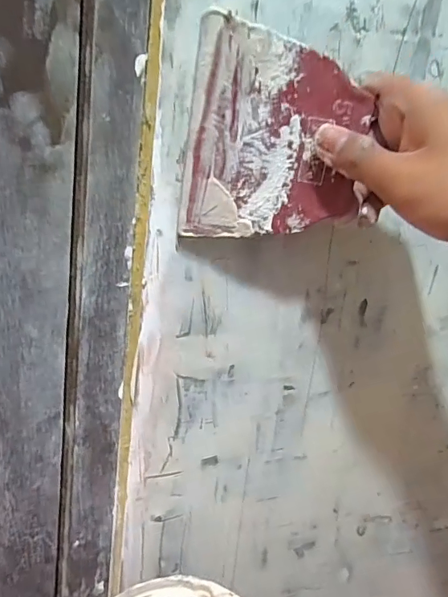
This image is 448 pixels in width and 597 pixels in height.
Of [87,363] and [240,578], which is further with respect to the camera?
[240,578]

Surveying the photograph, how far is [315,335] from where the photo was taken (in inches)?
13.91

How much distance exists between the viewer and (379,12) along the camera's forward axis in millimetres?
305

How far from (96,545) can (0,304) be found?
0.20 metres

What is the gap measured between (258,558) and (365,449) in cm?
13.1

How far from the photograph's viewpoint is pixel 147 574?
360 millimetres

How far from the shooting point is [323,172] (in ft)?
0.91

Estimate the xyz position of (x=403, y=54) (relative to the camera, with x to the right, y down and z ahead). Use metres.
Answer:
(0.126, -0.171, 0.317)

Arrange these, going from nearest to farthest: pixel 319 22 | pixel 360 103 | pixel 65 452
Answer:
pixel 360 103 < pixel 319 22 < pixel 65 452

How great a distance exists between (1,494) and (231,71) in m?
0.32

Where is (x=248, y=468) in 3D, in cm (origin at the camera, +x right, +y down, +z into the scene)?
(2.0, 13.7, 36.7)

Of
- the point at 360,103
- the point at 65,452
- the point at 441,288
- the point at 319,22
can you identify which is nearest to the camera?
the point at 360,103

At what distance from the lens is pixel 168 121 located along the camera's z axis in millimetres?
287

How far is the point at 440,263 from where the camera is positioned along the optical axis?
368 mm

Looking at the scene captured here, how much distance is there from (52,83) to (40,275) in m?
0.12

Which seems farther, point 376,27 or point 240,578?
point 240,578

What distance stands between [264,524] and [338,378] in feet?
0.46

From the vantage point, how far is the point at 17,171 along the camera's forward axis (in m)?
0.28

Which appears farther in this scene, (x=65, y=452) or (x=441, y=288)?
(x=441, y=288)

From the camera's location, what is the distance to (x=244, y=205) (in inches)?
11.39

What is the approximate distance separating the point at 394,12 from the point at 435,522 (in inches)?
17.29

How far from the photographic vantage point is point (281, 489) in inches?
14.93

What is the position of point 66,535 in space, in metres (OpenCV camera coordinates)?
(-0.121, 0.182, 0.348)
